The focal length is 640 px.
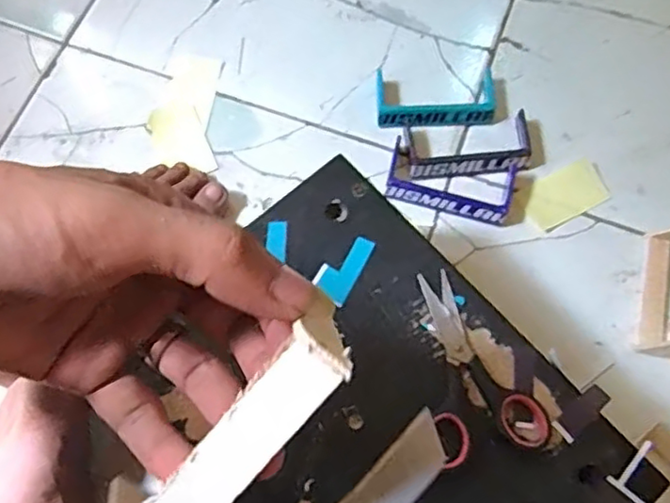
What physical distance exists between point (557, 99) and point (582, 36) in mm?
78

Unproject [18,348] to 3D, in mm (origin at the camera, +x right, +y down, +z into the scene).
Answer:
(-106, 32, 209)

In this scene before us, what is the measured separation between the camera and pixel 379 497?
0.234m

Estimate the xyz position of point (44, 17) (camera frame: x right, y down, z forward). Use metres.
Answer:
(-0.301, -0.243, 0.651)

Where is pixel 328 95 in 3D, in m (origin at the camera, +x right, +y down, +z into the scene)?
(-0.006, -0.147, 0.607)

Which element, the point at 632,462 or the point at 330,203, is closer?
the point at 632,462

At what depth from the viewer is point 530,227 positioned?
0.560 m

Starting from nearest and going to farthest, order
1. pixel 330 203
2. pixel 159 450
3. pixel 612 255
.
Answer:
pixel 159 450, pixel 330 203, pixel 612 255

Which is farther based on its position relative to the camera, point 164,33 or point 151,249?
point 164,33

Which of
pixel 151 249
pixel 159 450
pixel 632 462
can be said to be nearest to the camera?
pixel 151 249

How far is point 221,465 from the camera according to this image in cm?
19.3

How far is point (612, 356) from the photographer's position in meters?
0.521

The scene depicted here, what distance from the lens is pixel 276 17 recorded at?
0.638m

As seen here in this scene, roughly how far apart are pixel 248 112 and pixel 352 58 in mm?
114

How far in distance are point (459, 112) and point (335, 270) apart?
256mm

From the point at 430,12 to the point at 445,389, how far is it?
1.358ft

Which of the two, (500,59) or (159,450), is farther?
(500,59)

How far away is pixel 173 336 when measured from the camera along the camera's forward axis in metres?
0.235

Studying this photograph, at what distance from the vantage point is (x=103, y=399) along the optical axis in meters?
0.223

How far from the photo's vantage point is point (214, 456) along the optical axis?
0.193 metres

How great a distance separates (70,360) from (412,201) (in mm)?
383

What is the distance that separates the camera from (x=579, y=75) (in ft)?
2.018

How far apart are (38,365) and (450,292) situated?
25.2 centimetres
